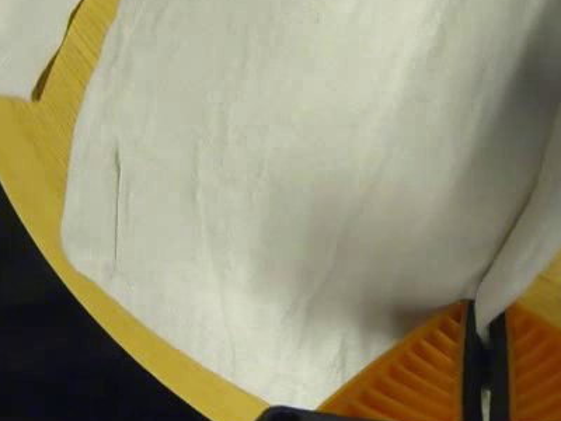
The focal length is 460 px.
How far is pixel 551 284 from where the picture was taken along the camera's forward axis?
123 mm

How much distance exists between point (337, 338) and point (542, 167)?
0.105 m

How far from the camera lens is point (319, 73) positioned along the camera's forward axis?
0.481 feet

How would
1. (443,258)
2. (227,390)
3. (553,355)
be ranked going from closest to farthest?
(553,355), (443,258), (227,390)

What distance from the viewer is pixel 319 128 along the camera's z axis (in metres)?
0.151

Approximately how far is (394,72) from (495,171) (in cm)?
4.8

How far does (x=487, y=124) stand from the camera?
121mm

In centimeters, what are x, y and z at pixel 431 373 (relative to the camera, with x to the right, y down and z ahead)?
(3.4, 4.9, 10.6)

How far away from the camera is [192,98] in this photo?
17.8 centimetres

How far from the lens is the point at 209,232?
0.614 feet

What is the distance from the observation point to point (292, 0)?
0.147 m

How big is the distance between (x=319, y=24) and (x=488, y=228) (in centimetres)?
9.6

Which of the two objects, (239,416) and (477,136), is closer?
(477,136)

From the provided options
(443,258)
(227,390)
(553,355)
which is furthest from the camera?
(227,390)

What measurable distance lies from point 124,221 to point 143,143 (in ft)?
0.151

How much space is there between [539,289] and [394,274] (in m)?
0.048

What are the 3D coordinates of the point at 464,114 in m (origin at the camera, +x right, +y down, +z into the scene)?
(0.055, -0.033, 0.123)

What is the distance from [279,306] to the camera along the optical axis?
178 millimetres

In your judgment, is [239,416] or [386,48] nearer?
[386,48]

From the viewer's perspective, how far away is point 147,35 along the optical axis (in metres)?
0.188

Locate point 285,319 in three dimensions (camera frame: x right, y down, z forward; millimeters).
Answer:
(-1, 49, 179)

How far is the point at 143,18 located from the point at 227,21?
54mm

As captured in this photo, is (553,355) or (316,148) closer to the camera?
(553,355)
